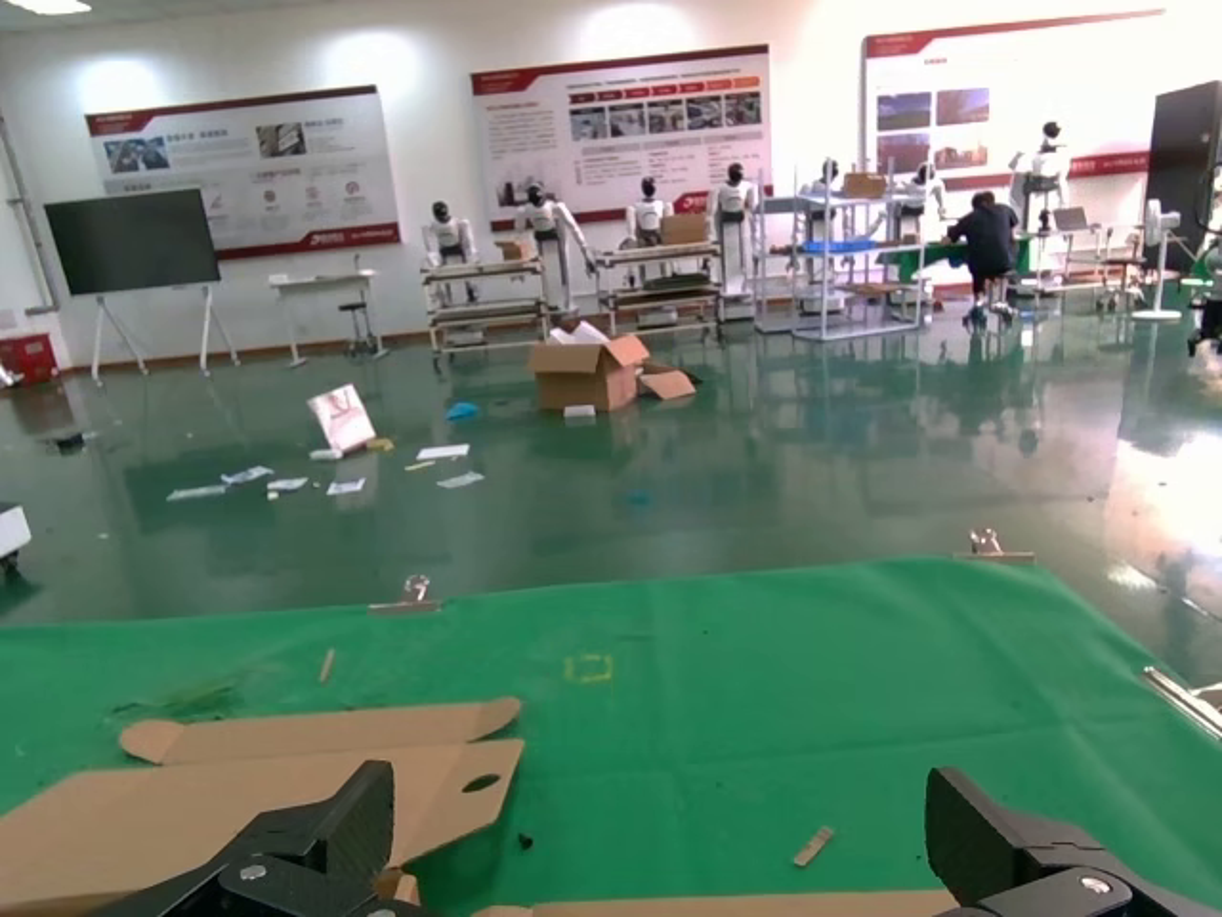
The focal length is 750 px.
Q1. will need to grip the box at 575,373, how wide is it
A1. 0.34 meters.

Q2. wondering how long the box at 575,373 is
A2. 0.59 meters.

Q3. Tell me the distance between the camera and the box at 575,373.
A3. 4.31 meters.

